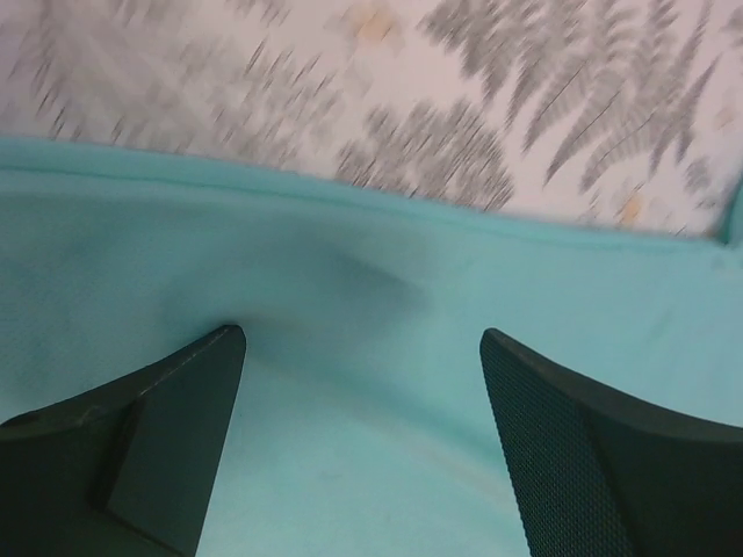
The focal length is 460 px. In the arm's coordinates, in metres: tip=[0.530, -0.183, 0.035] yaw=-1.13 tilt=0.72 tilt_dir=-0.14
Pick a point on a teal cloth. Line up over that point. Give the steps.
Teal cloth: pixel (365, 295)
Spot straight below the gripper: (338, 320)
Error right in the picture ≈ 0.011 m
Error up in the picture ≈ 0.008 m
Picture right, in the arm's axes = (cos(yaw), sin(yaw)) = (cos(-1.13), sin(-1.13)) = (0.427, -0.904)
Picture up, in the arm's axes = (-sin(yaw), cos(yaw)) = (0.904, 0.427)
Move = error right × picture right + error up × picture up = 0.011 × (0.427, -0.904) + 0.008 × (0.904, 0.427) = (0.012, -0.007) m
Goal = tip + move = (0.530, -0.183) + (0.012, -0.007) = (0.542, -0.190) m
Distance to move = √(0.012² + (-0.007)²) = 0.014 m
Already lined up (within 0.02 m)? 0.014 < 0.02, so yes
